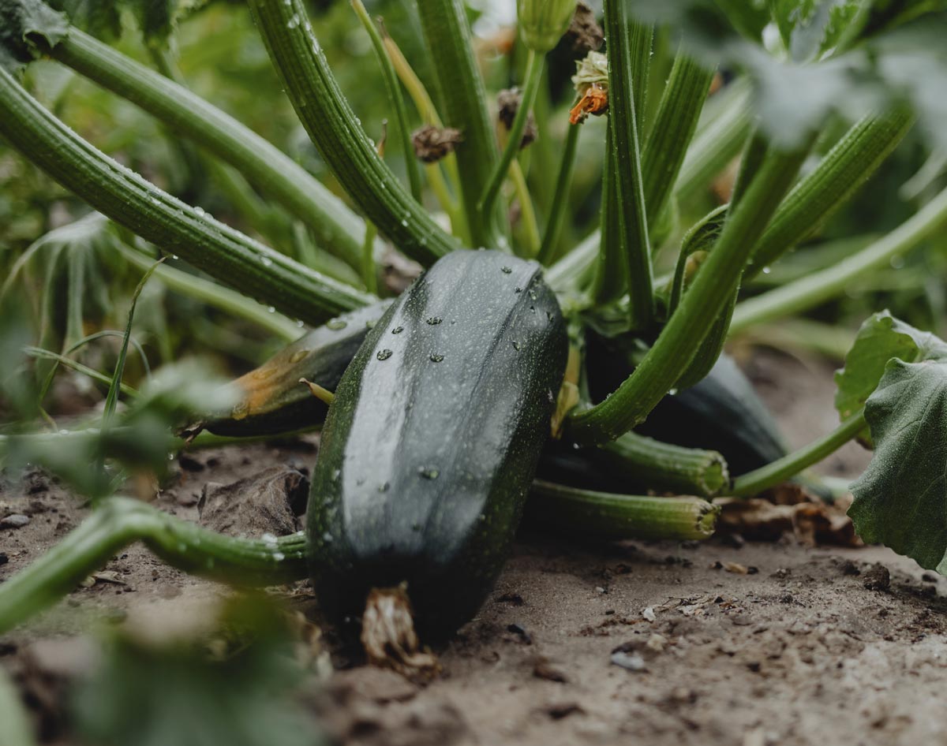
[request] If I'm looking through this camera, how far away is the shriveled blossom at zucchini tip at (590, 87) (centimetres)?
[reply] 69.2
[request] If I'm looking through this camera, how far away is the dark green zucchini at (437, 442) (centimetres)?
[reply] 59.4
[request] If I'm looking through this camera, how far away is the thick green stem at (218, 139) (centimetres)?
[reply] 80.1
[request] If I'm looking through this camera, how far away is the spot at pixel (376, 366) (centimetres)?
[reply] 63.3
[request] If I'm looking through this camera, how far away is the spot at pixel (639, 339) (centimetres)?
[reply] 76.1
[request] If I'm looking through this camera, how far away is the spot at pixel (265, 277) (centimetres)?
[reply] 73.0
[request] What's the distance to the spot at pixel (402, 601) from the camera position (centimetres)?
[reply] 56.1
[request] dist the shriveled blossom at zucchini tip at (590, 87) to the dark green zucchini at (437, 442) (centimetres)?
[reply] 21.4
